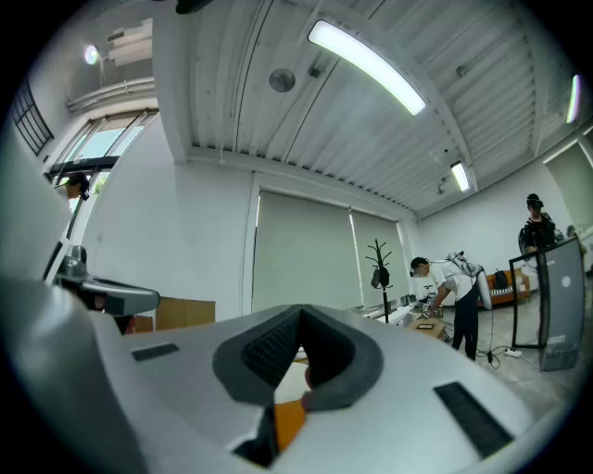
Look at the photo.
What's farther from the viewpoint: point [221, 221] or point [402, 186]? -> Point [402, 186]
What's farther from the viewpoint: point [338, 172] or point [427, 227]? -> Point [427, 227]
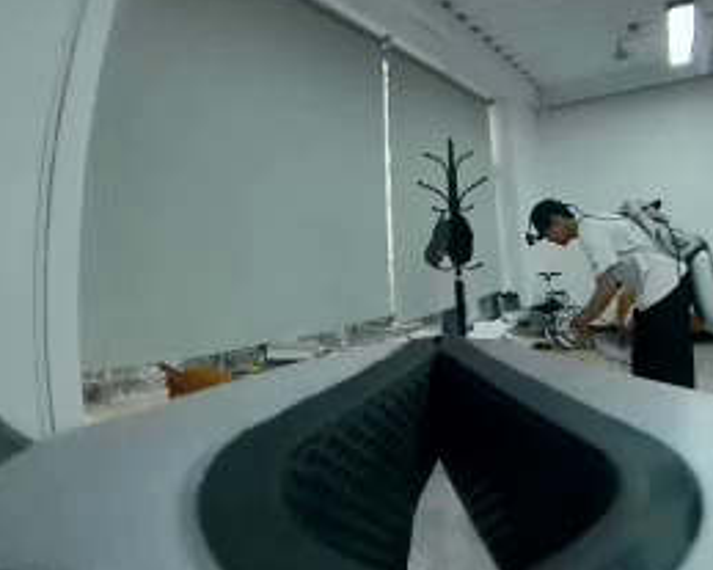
What's farther from the viewpoint: point [232, 136] or point [337, 75]? -> Point [337, 75]
What's farther from the viewpoint: point [337, 136] or point [246, 271]? -> Point [337, 136]
